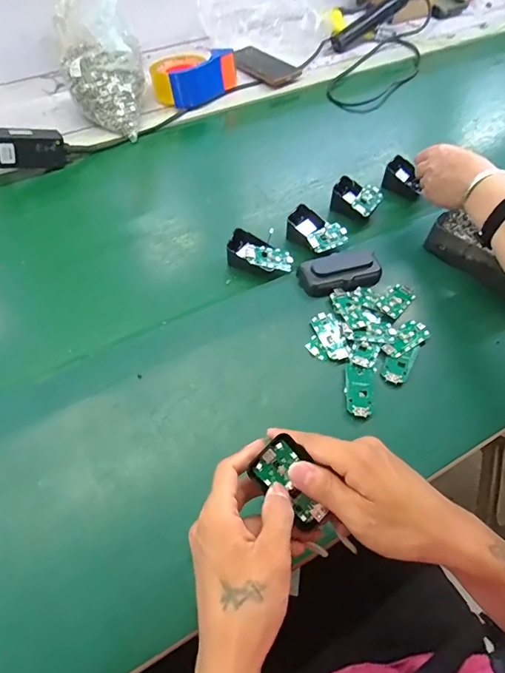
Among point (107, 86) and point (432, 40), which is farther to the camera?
point (432, 40)

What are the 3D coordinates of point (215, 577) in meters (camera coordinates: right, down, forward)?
(-0.023, 0.151, 0.266)

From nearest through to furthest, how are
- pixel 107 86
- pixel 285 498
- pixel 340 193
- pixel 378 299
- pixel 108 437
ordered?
pixel 285 498, pixel 108 437, pixel 378 299, pixel 340 193, pixel 107 86

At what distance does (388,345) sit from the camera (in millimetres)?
510

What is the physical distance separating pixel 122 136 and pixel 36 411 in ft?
1.678

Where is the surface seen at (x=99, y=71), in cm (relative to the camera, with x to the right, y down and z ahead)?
(-25.1, -43.6, 69.8)

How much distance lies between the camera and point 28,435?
0.445 m

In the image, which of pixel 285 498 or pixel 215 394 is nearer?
pixel 285 498

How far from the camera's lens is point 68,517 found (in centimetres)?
39.8

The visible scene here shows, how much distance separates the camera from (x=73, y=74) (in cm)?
68.5

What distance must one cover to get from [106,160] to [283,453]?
26.21 inches

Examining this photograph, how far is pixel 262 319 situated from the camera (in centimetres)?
53.1

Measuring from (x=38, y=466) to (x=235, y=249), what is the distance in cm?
33.7

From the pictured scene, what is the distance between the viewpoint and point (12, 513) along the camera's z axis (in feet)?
1.318

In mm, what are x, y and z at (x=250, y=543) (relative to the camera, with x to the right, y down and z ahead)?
(-1, 137, 281)

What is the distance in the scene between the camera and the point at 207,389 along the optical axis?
47.8cm

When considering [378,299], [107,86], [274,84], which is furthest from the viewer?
[274,84]

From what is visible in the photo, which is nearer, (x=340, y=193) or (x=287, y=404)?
(x=287, y=404)

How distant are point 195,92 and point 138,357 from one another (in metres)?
0.565

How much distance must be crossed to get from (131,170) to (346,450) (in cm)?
69.6

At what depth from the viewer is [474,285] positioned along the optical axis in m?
0.572

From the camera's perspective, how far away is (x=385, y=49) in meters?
0.937

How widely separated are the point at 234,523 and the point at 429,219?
55.7cm
